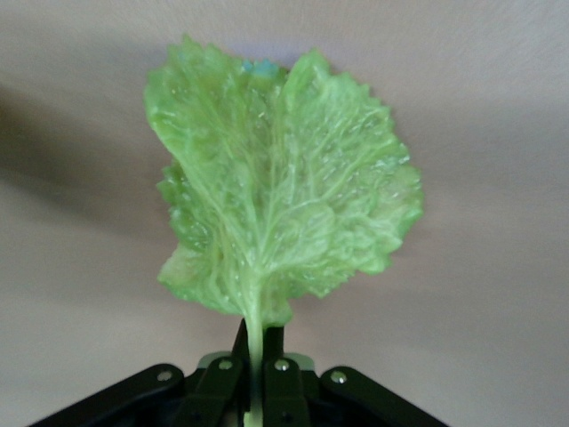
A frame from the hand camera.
Of the pair the spot at (366, 282) and the leaf at (280, 205), the one farther out is the spot at (366, 282).
Between the spot at (486, 263) and the spot at (113, 54), the object deeper in the scene is the spot at (486, 263).
The photo places the spot at (0, 273) at a depth of 21 cm.
The camera depth at the spot at (276, 189) is 14 cm.
Out of the spot at (471, 35) and the spot at (19, 110), closest to the camera is the spot at (471, 35).
The distance of the leaf at (280, 205) from the spot at (113, 54) is about 9 cm.
